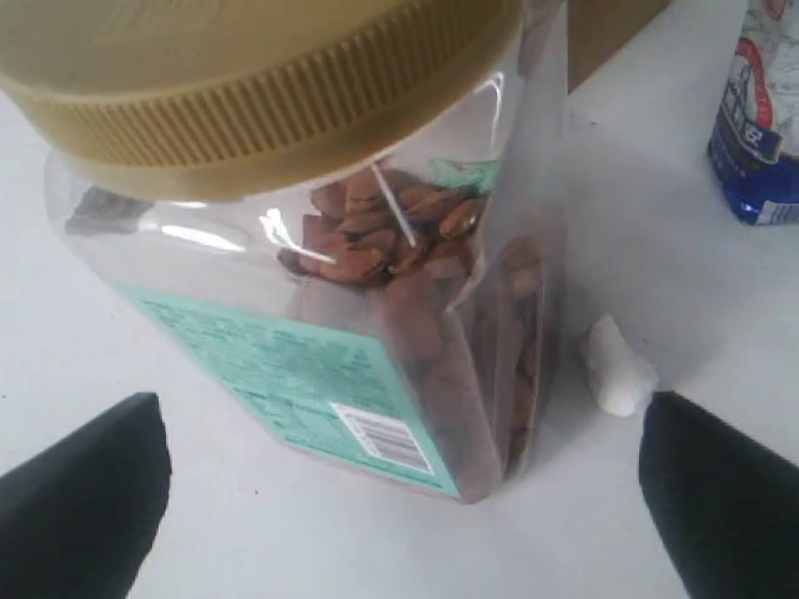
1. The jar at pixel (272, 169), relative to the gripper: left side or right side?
left
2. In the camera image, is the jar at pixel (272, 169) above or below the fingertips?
above
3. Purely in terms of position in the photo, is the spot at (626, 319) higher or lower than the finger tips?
higher
